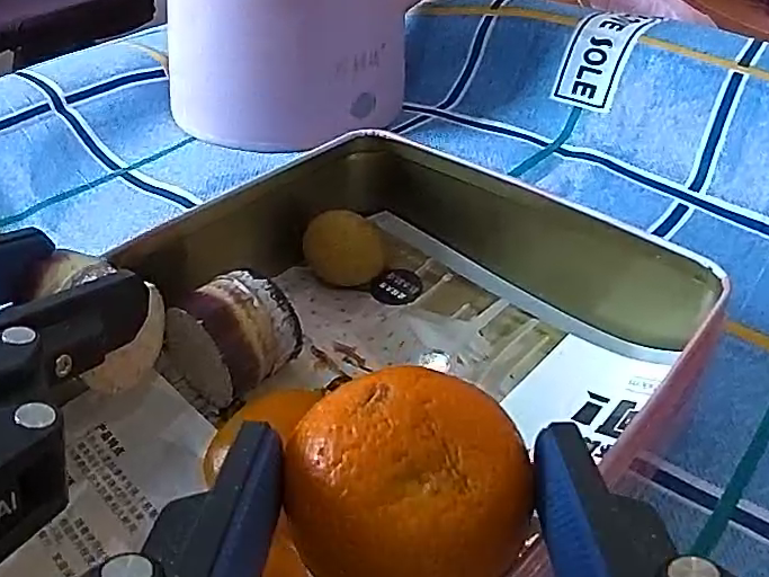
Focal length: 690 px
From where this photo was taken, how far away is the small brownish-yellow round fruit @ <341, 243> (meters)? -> 0.241
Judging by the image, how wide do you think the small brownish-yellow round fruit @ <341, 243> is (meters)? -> 0.028
